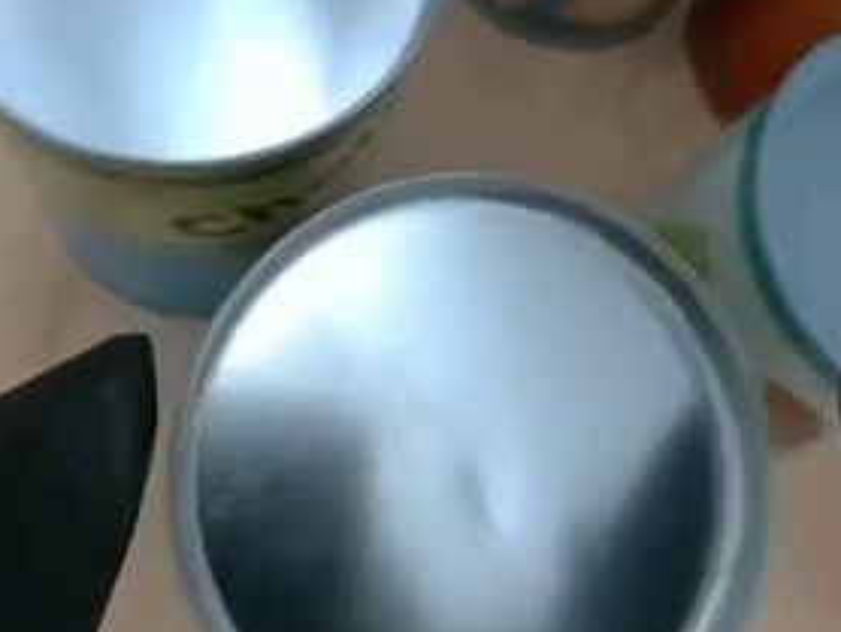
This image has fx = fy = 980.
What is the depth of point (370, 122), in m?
0.127
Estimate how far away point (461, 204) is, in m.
0.117
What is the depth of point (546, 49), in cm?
23.5
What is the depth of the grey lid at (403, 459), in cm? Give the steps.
True span ≈ 6.6 cm
Edges: (176, 459), (760, 459)
Span in pixels = 760 − 176 = 584 px
Distance from the camera = focal length × true span / span in pixels = 980 × 6.6 / 584 = 11.1 cm
